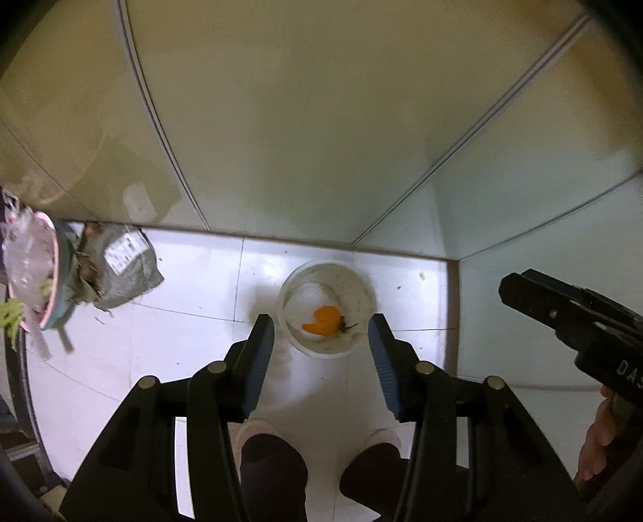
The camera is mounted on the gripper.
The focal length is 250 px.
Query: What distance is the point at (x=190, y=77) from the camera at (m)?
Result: approx. 0.150 m
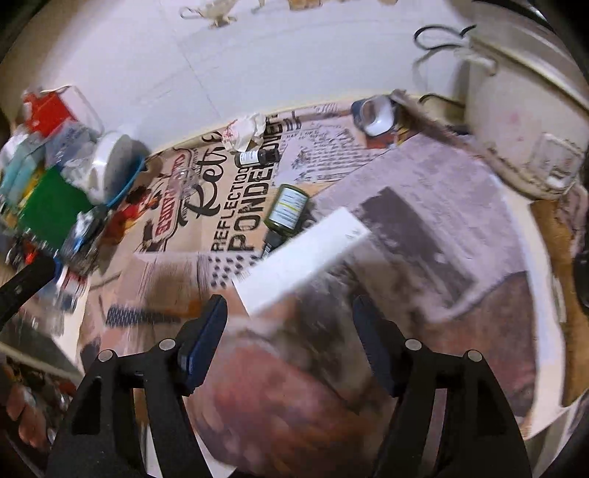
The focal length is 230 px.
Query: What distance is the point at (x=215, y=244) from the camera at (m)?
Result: approx. 0.307 m
